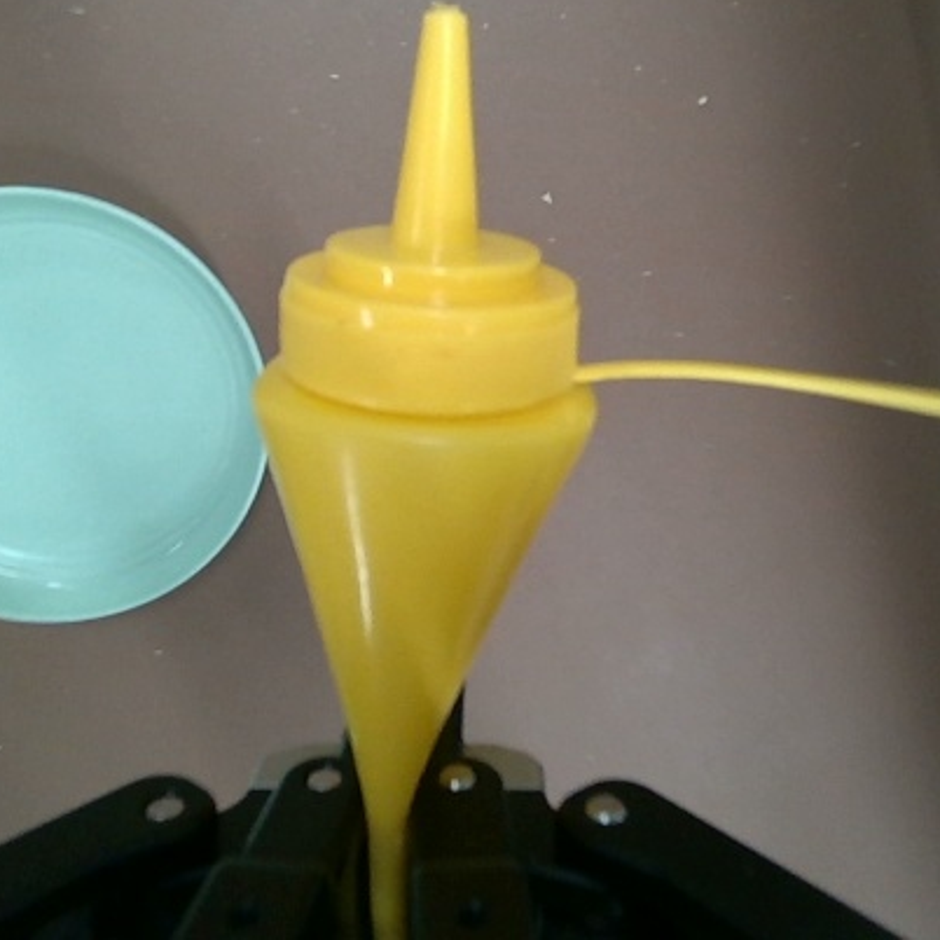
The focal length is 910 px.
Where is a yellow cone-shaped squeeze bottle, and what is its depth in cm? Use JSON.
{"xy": [422, 408], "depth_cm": 10.4}
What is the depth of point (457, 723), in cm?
13.8
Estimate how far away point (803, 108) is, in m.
0.441
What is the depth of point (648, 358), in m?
0.461
